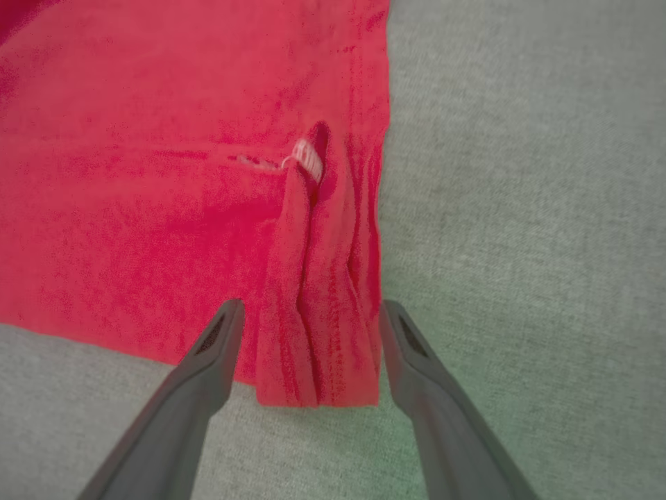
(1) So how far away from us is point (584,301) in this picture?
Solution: About 13.8 cm.
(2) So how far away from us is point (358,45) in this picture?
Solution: About 16.8 cm.
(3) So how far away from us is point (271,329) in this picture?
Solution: About 13.1 cm.
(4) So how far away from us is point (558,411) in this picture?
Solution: About 13.2 cm.
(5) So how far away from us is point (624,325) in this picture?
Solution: About 13.6 cm.
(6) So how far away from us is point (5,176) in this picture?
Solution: About 15.5 cm.
